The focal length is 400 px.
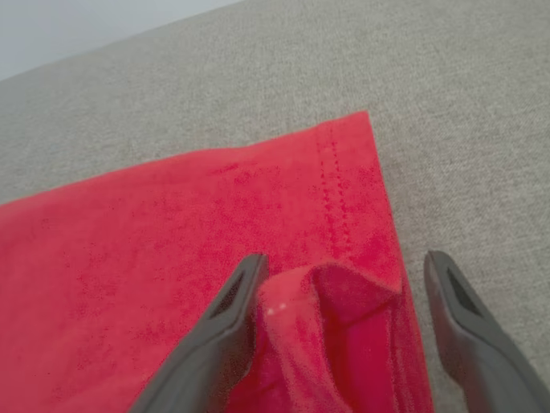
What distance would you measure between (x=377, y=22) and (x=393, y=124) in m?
0.090

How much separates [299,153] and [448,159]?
5.3 centimetres

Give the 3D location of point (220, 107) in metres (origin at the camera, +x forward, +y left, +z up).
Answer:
(0.196, 0.023, 0.045)

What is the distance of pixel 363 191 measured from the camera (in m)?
0.126

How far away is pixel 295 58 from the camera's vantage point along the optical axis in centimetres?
20.9

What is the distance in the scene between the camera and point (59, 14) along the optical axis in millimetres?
509

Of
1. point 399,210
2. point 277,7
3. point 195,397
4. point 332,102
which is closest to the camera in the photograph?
point 195,397

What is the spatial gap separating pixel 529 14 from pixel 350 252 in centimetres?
15.6

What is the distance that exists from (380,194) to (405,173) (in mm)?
15

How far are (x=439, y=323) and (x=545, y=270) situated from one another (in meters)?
0.038

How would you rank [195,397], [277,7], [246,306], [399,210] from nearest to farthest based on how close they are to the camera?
1. [195,397]
2. [246,306]
3. [399,210]
4. [277,7]

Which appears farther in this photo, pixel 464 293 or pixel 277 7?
pixel 277 7

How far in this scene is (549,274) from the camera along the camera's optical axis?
0.300ft

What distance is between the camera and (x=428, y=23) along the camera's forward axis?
0.641ft

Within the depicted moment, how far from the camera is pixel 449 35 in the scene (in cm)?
18.1

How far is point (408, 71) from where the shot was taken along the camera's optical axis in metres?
0.170

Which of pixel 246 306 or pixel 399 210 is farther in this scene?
pixel 399 210

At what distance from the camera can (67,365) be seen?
124mm

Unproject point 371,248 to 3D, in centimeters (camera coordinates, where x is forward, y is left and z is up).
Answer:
(11.3, -2.8, -1.2)

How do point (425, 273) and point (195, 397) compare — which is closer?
point (195, 397)

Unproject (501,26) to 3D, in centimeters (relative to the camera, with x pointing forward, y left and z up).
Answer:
(17.5, -10.5, 8.5)

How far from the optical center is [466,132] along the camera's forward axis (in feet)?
0.441

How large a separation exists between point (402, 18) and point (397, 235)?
5.70 inches
